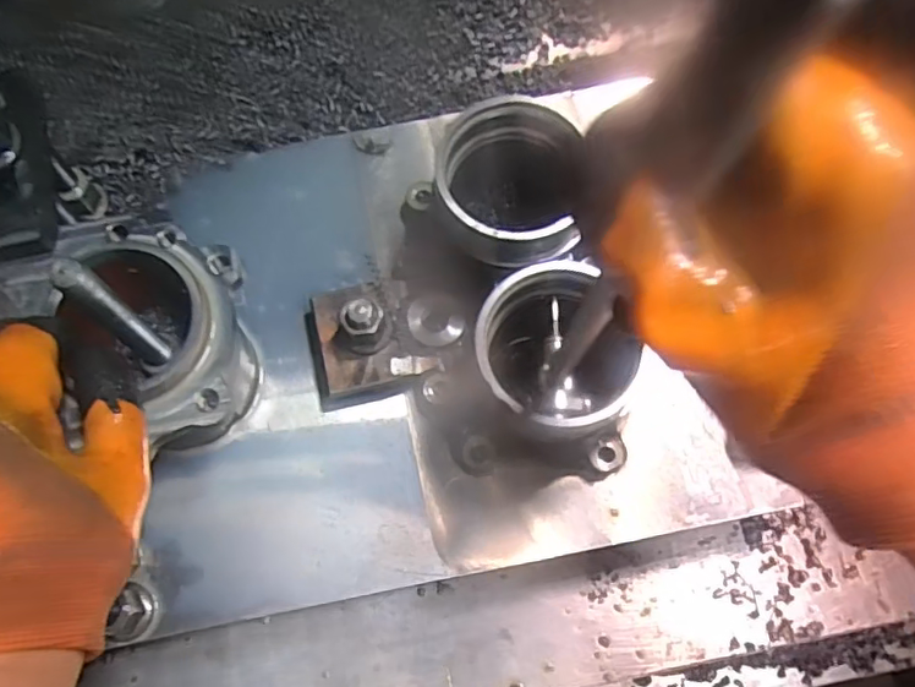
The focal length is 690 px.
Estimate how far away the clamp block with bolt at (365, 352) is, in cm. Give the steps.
Opposite edges: (315, 375), (439, 350)
Physical size ≈ 7.4 cm
Size in the image = √((439 - 315)² + (375 - 350)²) = 126 px
Depth = focal length × physical size / size in the image = 690 × 7.4 / 126 = 40.5 cm
